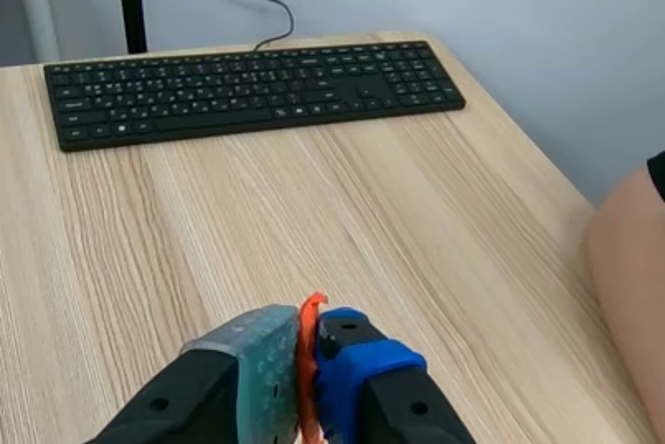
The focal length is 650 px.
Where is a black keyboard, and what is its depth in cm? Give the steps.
Pixel: (254, 88)
Endpoints: (52, 108), (448, 75)
Apparent span = √((448 − 52)² + (108 − 75)²) = 397 px
True span ≈ 40.6 cm
Depth = focal length × true span / apparent span = 650 × 40.6 / 397 = 66.5 cm
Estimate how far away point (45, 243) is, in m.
0.501
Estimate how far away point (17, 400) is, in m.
0.418
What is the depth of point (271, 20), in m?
0.848
